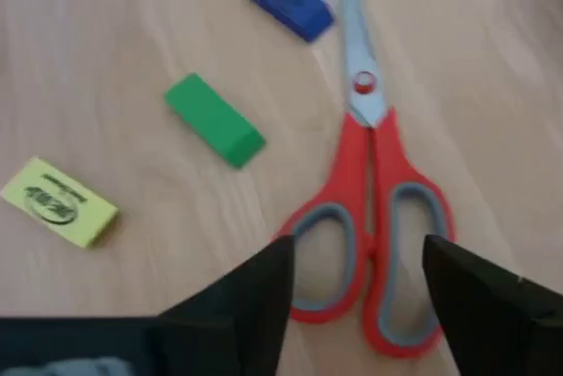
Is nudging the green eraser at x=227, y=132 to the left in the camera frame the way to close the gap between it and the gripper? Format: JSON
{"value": "no"}

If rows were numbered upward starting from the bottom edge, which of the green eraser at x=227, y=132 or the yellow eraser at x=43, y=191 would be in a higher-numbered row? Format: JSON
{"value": "the green eraser"}

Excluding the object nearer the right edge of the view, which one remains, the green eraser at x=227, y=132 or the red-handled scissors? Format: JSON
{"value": "the green eraser"}

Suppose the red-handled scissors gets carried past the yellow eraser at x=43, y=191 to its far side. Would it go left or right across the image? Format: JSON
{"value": "left"}

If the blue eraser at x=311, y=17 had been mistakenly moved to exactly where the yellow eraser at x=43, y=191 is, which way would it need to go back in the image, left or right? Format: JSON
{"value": "right"}

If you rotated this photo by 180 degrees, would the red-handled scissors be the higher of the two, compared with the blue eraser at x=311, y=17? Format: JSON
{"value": "yes"}

